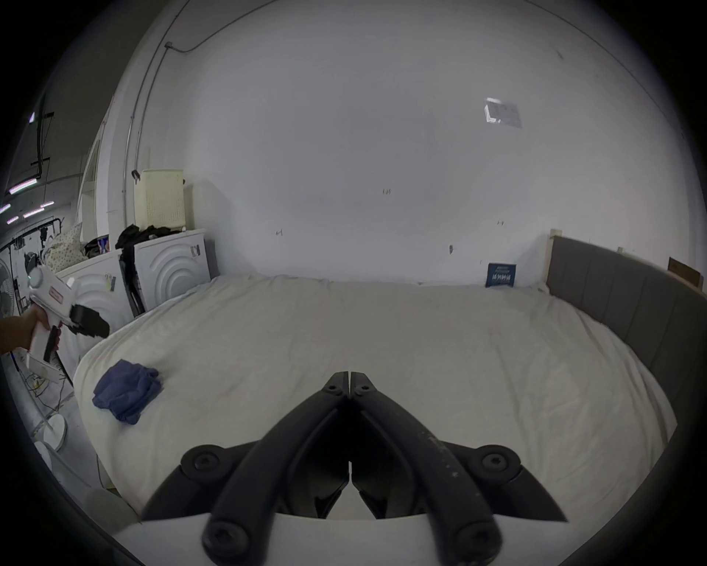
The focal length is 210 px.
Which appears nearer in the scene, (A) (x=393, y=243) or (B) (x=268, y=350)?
(B) (x=268, y=350)

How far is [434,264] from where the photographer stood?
1049 millimetres

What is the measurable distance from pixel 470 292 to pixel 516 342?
42.6 centimetres

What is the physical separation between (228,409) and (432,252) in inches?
41.58

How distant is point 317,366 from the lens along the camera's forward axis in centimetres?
46.5

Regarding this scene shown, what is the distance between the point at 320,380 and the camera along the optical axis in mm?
420

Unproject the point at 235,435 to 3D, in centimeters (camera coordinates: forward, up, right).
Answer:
(26.9, -26.9, -21.0)

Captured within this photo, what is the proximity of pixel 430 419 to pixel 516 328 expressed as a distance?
0.462 metres

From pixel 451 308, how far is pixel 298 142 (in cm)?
117.7

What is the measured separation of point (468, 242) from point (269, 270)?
1203mm

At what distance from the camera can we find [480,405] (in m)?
0.315

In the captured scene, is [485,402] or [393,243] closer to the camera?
[485,402]

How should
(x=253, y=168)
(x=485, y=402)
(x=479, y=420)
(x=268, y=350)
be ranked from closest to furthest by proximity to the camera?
1. (x=479, y=420)
2. (x=485, y=402)
3. (x=268, y=350)
4. (x=253, y=168)

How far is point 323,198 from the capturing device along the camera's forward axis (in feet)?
3.550

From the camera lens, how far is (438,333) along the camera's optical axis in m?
0.579

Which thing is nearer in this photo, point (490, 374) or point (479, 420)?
point (479, 420)

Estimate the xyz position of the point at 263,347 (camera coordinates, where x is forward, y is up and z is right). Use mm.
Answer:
(528, -177, -251)

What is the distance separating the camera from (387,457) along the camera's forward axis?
5.5cm

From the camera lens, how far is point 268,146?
104.9 cm

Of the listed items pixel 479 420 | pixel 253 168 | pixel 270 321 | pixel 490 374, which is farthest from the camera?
pixel 253 168

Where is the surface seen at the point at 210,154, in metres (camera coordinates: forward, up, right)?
(1.150, 0.989, -1.091)

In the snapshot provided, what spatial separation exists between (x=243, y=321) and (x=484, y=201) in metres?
1.216

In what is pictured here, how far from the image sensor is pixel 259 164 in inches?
43.34
